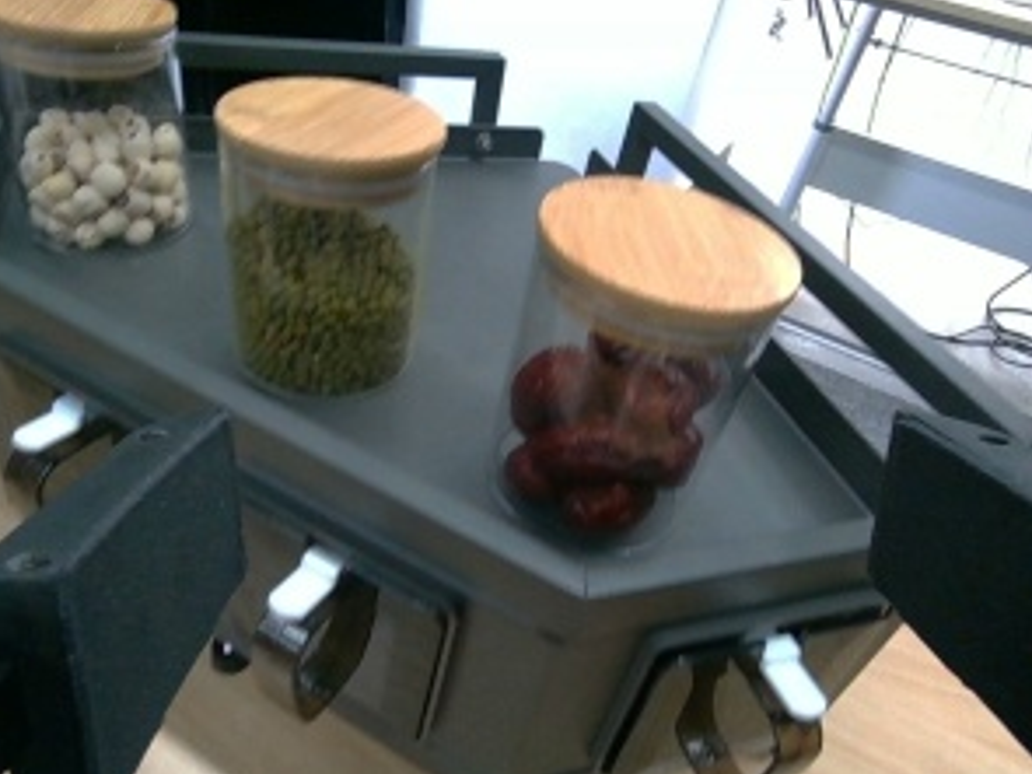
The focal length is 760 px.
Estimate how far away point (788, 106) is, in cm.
289.3
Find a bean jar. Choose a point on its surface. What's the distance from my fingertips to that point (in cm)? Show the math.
Where the fingertips would meet: at (548, 446), depth ≈ 11.2 cm
Bean jar: at (662, 292), depth ≈ 16.7 cm
Ahead = object depth - fingertip depth = 16.7 - 11.2 = 5.5 cm
Right of the fingertips ≈ 3.0 cm
Down from the fingertips ≈ -3.1 cm
Total distance = √(ahead² + right² + down²) = √(5.5² + 3.0² + (-3.1)²) = 7.0 cm
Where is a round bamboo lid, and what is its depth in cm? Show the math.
Location: (344, 131)
Edge pixels: (214, 112), (443, 143)
Apparent size = √((443 - 214)² + (143 - 112)²) = 231 px
Physical size ≈ 6.5 cm
Depth = focal length × physical size / apparent size = 760 × 6.5 / 231 = 21.4 cm
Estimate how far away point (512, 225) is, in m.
0.376
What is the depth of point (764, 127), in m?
2.684
